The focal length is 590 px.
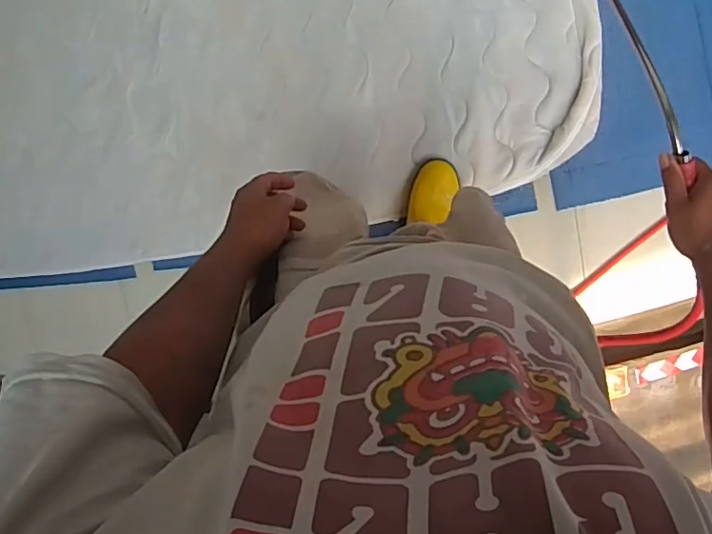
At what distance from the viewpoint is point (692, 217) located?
514 millimetres

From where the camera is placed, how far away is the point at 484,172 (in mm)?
1230

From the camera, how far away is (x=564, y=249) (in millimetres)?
1307

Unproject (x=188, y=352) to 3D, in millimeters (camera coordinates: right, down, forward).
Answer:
(-133, 73, 456)

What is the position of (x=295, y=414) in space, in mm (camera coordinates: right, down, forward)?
(-33, 81, 312)

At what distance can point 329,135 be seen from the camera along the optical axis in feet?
4.14

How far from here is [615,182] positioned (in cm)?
125.8

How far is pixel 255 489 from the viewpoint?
246 mm

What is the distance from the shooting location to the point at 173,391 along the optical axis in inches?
16.38

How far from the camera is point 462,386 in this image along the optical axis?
1.017 ft

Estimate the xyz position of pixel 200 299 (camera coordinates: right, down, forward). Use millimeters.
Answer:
(-137, 33, 509)

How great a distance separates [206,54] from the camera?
4.129 feet
